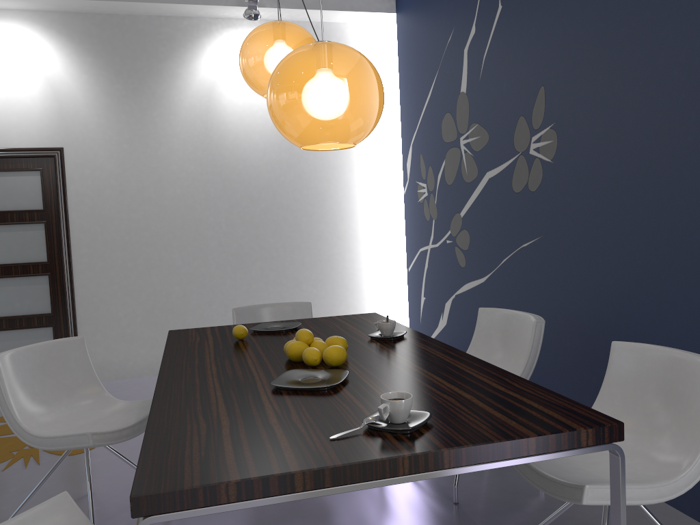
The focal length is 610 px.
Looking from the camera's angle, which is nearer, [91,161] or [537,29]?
[537,29]

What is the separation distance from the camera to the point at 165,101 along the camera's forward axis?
5.39m

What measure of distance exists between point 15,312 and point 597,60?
4.87m

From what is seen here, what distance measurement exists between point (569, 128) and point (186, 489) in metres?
2.71

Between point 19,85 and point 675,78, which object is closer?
point 675,78

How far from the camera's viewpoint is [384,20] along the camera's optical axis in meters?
5.77

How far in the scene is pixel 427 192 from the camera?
5105 mm

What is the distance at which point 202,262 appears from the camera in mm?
5542

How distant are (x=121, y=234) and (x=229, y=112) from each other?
4.80 ft

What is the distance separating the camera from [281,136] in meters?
5.66

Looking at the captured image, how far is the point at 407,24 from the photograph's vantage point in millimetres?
5309

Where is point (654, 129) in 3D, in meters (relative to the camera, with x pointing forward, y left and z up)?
(2.59, -1.30, 0.57)

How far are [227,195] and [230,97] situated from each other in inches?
35.0

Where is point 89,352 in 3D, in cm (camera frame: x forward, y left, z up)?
(533, 229, -79)

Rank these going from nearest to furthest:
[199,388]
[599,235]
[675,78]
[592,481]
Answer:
[592,481] → [199,388] → [675,78] → [599,235]

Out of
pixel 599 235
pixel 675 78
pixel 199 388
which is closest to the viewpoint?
pixel 199 388

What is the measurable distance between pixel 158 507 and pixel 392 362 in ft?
3.72

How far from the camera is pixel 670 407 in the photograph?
2042mm

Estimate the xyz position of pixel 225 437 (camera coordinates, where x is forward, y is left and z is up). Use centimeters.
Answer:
(149, 30, -43)

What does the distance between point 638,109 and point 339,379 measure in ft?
6.03

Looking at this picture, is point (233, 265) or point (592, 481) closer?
point (592, 481)

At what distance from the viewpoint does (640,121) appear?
2.67m

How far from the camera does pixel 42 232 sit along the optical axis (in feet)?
17.1
